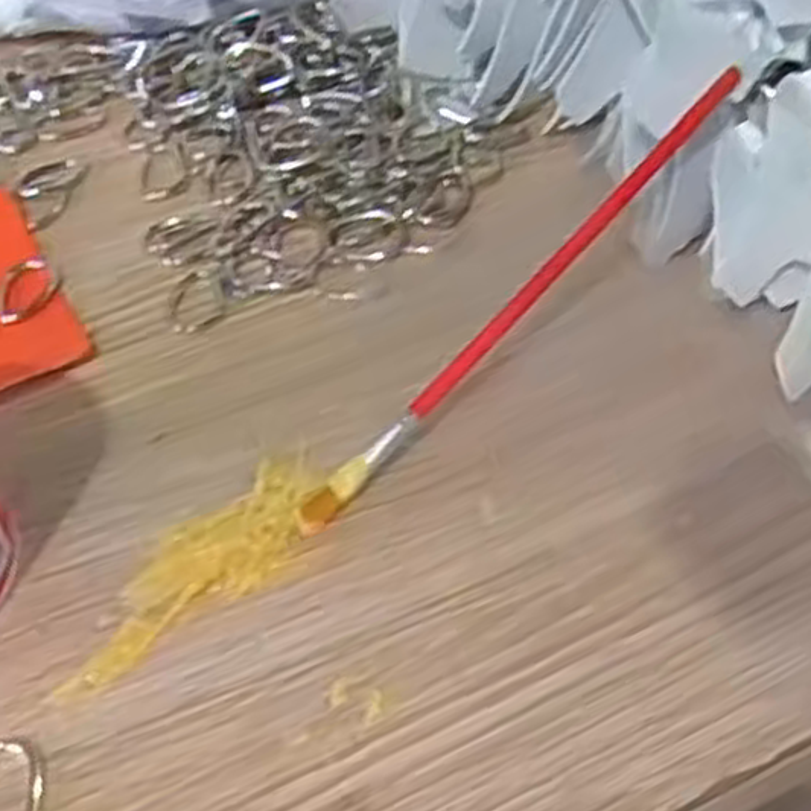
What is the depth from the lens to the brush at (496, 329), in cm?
34.1
